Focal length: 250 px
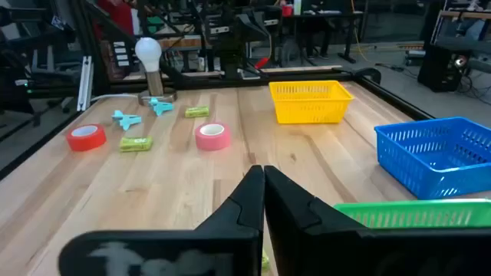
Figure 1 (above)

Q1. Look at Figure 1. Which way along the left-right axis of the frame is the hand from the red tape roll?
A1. right

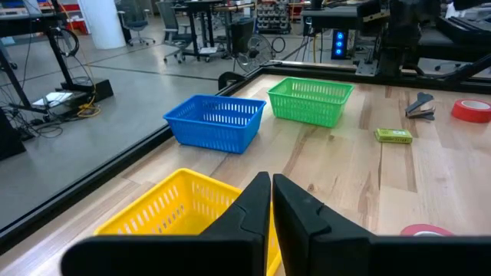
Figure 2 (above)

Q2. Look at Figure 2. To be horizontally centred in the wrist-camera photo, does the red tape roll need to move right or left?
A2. left

